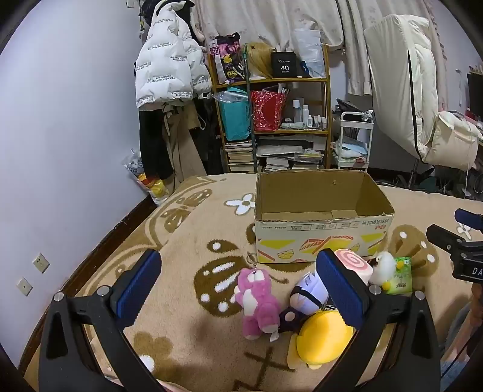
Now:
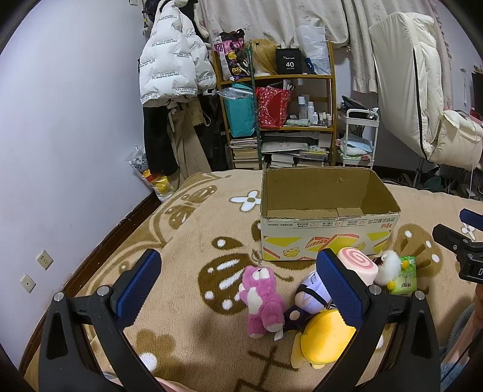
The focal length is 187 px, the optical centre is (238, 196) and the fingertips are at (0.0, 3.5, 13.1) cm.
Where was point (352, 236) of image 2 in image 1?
[346, 238]
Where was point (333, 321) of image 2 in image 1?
[328, 322]
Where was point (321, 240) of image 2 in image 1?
[315, 242]
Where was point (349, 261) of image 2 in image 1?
[344, 262]
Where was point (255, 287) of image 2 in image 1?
[250, 289]
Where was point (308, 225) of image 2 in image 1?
[302, 227]
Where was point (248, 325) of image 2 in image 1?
[244, 327]
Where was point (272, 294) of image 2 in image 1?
[267, 296]
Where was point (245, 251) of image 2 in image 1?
[240, 253]
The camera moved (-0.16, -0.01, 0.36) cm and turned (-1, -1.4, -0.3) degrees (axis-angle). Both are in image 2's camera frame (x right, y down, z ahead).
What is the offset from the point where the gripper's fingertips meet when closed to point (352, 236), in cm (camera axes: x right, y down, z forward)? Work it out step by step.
Match in image 1: (346, 238)
Lens distortion: too large to triangulate
Estimated depth ≈ 25.6 cm
Right of the camera ≈ 18.4 cm
Down from the camera ≈ 6.4 cm
Offset = (right, down, depth) − fingertips = (18.4, 6.4, 25.6) − (0.0, 3.5, 13.1) = (18.4, 2.9, 12.5) cm
Would the fingertips close on that exact spot? no
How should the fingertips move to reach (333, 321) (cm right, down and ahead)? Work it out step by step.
Match in image 1: (328, 322)
Lens distortion: too large to triangulate
Estimated depth ≈ 16.1 cm
Right of the camera ≈ 11.1 cm
Down from the camera ≈ 14.6 cm
Offset = (right, down, depth) − fingertips = (11.1, 14.6, 16.1) − (0.0, 3.5, 13.1) = (11.1, 11.1, 3.0) cm
Would the fingertips close on that exact spot? no
